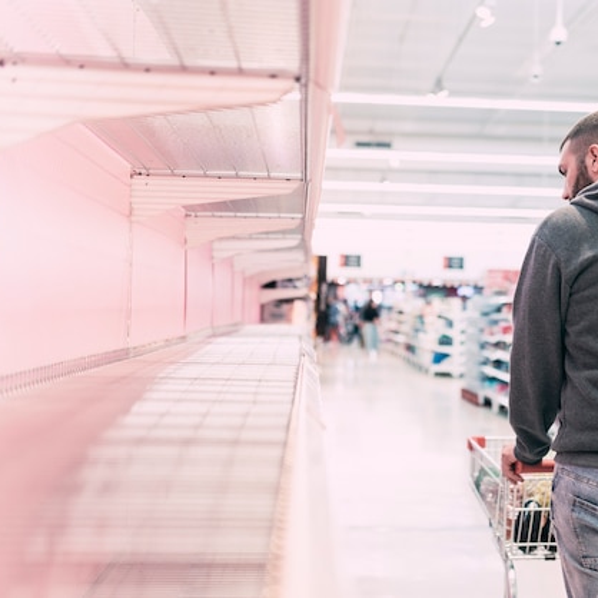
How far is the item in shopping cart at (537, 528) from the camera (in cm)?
225.8
